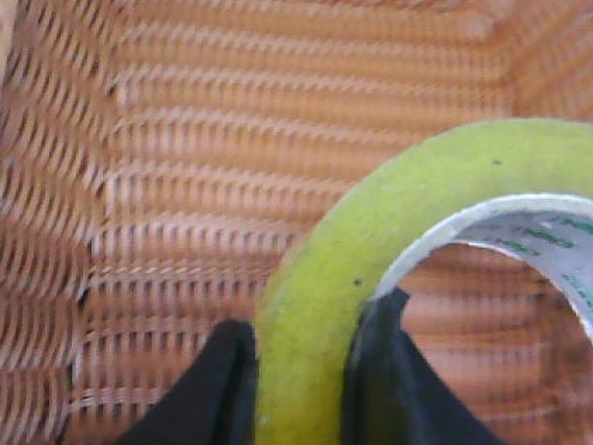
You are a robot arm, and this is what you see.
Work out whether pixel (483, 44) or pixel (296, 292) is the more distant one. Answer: Pixel (483, 44) is further.
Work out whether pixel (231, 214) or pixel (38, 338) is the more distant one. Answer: Pixel (231, 214) is further.
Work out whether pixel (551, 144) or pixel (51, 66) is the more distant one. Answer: Pixel (51, 66) is further.
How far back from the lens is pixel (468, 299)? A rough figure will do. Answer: Estimated at 0.27 metres.
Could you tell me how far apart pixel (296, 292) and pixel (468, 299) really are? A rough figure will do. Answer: About 0.16 metres.
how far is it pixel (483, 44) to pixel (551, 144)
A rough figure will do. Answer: Best guess: 0.20 metres.
